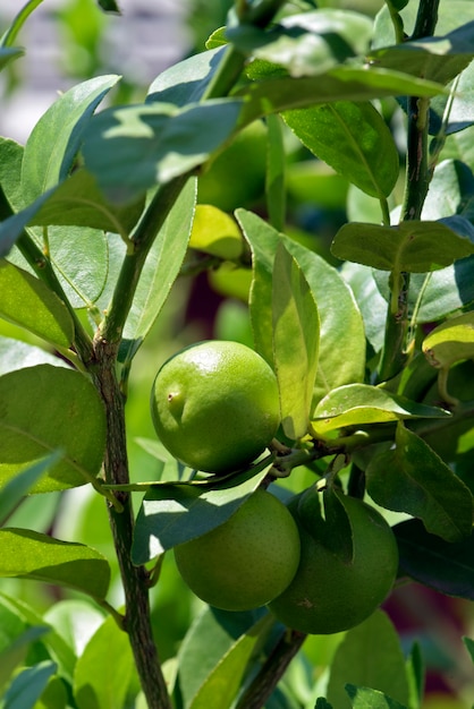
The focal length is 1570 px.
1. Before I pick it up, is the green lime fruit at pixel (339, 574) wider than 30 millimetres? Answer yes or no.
yes
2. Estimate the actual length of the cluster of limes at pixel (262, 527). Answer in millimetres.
roughly 121 millimetres
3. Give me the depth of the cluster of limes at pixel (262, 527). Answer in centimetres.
roughly 58.5 centimetres
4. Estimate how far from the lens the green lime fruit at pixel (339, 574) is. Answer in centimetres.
roughly 60.8 centimetres
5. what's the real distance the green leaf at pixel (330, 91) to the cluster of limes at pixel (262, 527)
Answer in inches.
roughly 7.0 inches
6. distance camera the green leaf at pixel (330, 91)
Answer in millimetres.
roughly 487 millimetres
